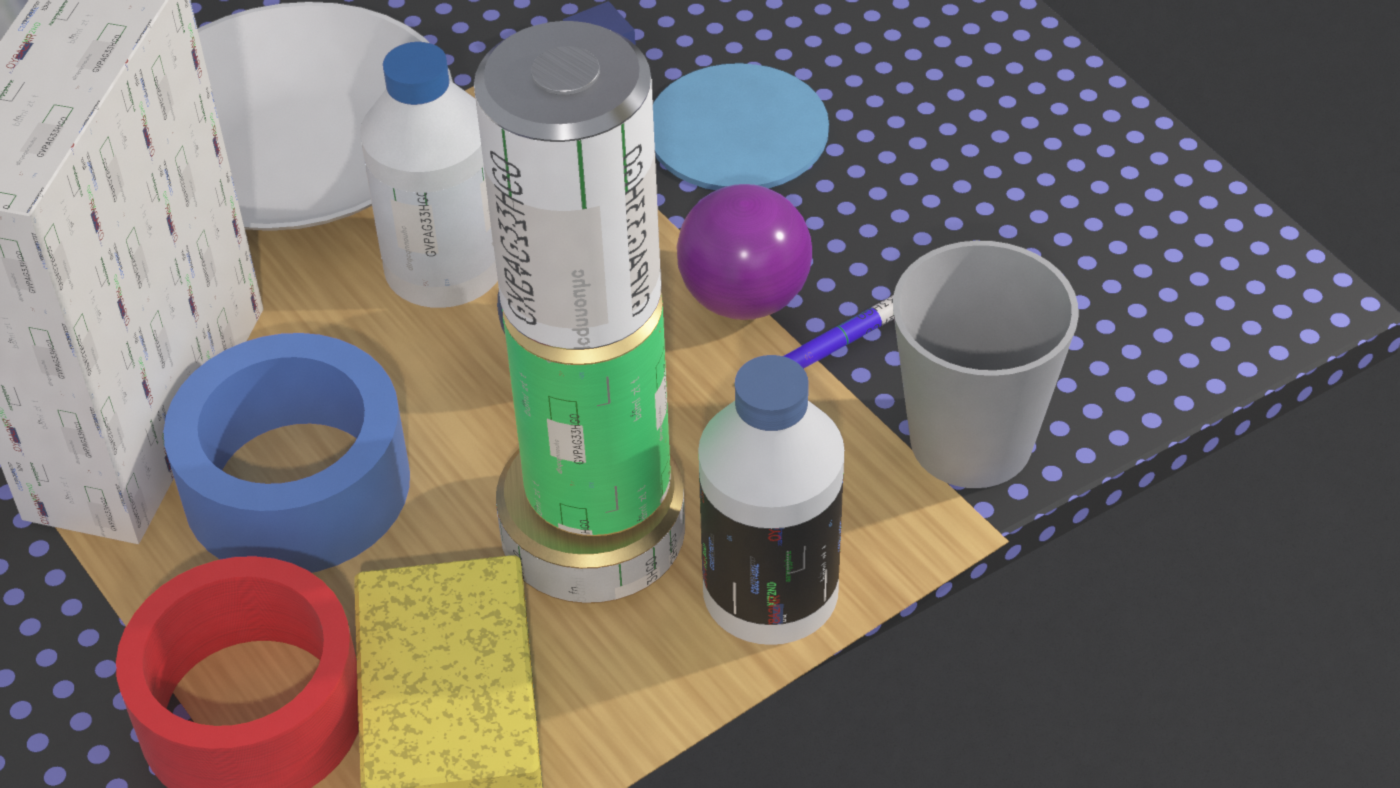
| farther from viewpoint the spot at x=1262, y=121 vs the ball at x=744, y=251 | The spot at x=1262, y=121. |
| depth to the can at x=593, y=429 | 97.1 centimeters. |
| camera range to the cup at x=980, y=330 | 109.5 centimeters. |
| nearest pick (the coaster at x=739, y=126, the spot at x=277, y=723) | The spot at x=277, y=723. |
| 3D distance between the cup at x=980, y=330 and the ball at x=744, y=251 | 11.8 centimeters. |
| the spot at x=1161, y=396 depth estimate | 112.4 centimeters. |
